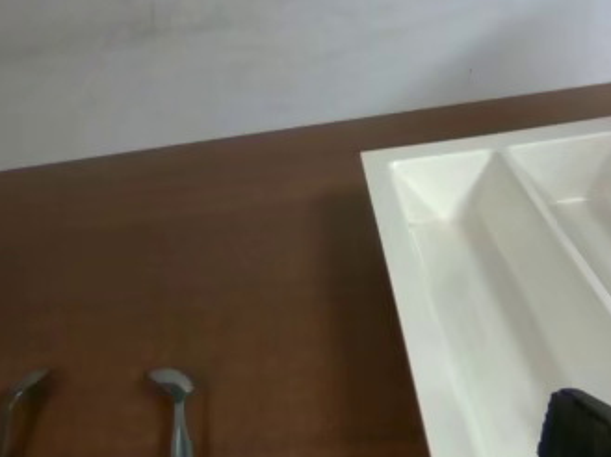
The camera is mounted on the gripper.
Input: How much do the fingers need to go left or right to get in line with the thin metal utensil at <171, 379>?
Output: left 4.9cm
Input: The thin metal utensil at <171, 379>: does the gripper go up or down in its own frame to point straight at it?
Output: down
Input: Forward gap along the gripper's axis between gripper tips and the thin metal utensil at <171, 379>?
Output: about 18.7cm
